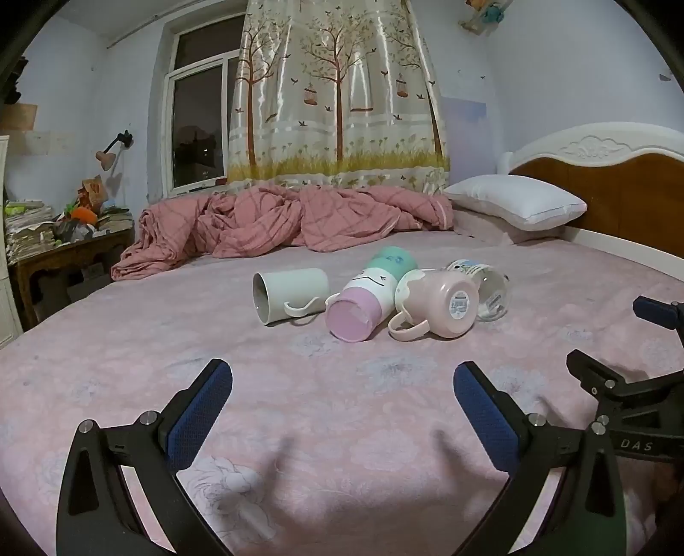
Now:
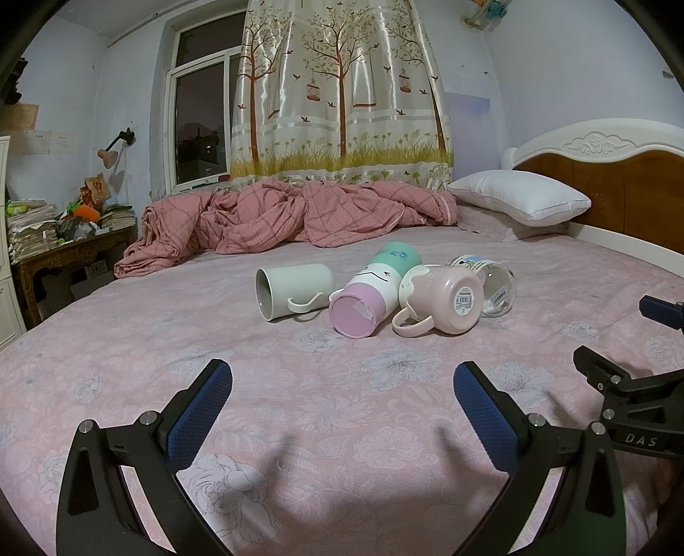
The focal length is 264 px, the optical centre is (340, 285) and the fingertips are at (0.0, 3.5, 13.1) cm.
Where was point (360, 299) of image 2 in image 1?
[357, 303]
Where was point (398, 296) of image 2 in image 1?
[394, 300]
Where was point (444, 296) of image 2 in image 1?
[439, 300]
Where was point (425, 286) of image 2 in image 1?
[420, 291]
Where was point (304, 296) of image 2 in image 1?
[300, 300]
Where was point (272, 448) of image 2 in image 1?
[270, 451]
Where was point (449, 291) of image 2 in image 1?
[444, 295]
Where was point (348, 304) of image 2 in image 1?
[344, 308]
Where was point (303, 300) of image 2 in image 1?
[299, 304]
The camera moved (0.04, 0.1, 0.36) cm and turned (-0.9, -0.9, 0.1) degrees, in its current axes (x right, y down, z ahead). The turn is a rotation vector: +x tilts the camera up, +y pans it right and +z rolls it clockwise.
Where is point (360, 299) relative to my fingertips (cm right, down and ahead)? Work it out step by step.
Match in image 1: (357, 303)
Lens distortion: small
With the camera's turn undone = (357, 303) rotated by (0.9, 0.9, -0.1) degrees = (361, 299)
Disparity in x = 361 - 360 = 1 px, too small to triangulate
Depth ≈ 31.1 cm
Right of the camera = (x - centre x) × depth / focal length = (360 - 340) × 31.1 / 264 = 2.4 cm
Down from the camera = (y - centre y) × depth / focal length = (299 - 285) × 31.1 / 264 = 1.6 cm
Offset = (right, down, depth) - fingertips = (2.4, 1.6, 31.1) - (0.0, 3.5, 13.1) = (2.4, -1.9, 18.0) cm
Between the fingers? no
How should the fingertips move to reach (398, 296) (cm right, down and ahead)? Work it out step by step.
Match in image 1: (394, 300)
Lens distortion: small
With the camera's turn undone = (394, 300) rotated by (0.9, 0.9, -0.1) degrees = (398, 296)
Disparity in x = 398 - 398 = 0 px, too small to triangulate
Depth ≈ 36.0 cm
Right of the camera = (x - centre x) × depth / focal length = (398 - 340) × 36.0 / 264 = 7.9 cm
Down from the camera = (y - centre y) × depth / focal length = (296 - 285) × 36.0 / 264 = 1.5 cm
Offset = (right, down, depth) - fingertips = (7.9, 1.5, 36.0) - (0.0, 3.5, 13.1) = (7.9, -2.0, 22.9) cm
Between the fingers? no
